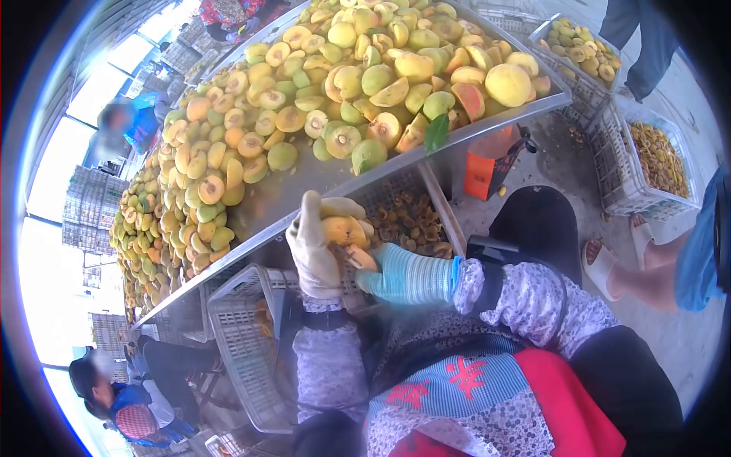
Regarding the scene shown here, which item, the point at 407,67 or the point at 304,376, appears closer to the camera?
the point at 304,376

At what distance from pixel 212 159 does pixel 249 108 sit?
16.6 cm

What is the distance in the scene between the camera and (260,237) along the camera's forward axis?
39.0cm

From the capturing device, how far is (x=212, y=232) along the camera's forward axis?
0.441m

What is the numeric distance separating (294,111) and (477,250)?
17.32 inches

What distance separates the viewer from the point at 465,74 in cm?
29.3

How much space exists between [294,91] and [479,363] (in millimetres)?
599

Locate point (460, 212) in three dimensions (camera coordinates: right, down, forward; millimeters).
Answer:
(277, -79, 740)

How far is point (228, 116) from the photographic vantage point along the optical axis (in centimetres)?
43.5

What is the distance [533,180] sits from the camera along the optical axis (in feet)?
2.188

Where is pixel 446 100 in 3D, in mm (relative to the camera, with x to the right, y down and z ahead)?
(101, -197, 290)

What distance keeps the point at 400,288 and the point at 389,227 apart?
0.536 metres

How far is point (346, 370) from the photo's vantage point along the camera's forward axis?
28.5cm

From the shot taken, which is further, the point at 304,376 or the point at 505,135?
the point at 505,135

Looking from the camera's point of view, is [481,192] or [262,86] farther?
[481,192]

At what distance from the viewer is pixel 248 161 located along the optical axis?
468 millimetres

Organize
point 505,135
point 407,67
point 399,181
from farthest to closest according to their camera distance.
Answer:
point 399,181, point 505,135, point 407,67

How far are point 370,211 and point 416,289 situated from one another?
609 mm

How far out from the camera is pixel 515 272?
0.228 meters

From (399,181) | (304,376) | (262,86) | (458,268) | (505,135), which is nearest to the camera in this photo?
(458,268)

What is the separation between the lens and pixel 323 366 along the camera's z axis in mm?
269

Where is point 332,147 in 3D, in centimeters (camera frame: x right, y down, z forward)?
(-7.5, -15.1, 37.4)

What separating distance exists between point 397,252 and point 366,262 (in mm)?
39
